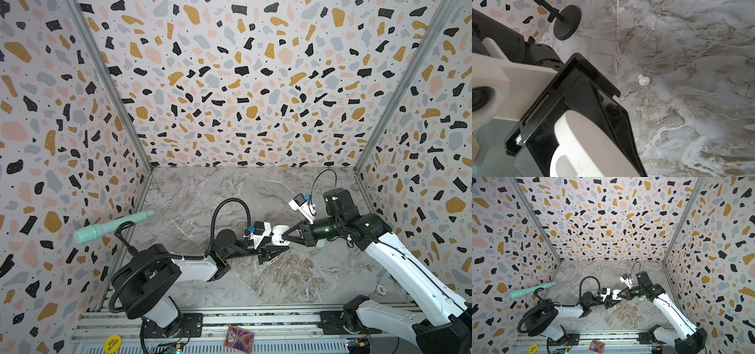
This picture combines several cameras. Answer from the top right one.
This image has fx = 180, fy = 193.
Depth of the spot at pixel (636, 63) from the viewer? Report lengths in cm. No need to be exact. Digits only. 41
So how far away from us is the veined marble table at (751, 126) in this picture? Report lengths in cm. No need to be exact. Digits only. 29
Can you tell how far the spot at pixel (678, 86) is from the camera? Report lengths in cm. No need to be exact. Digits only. 35
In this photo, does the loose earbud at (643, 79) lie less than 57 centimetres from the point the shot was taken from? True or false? True
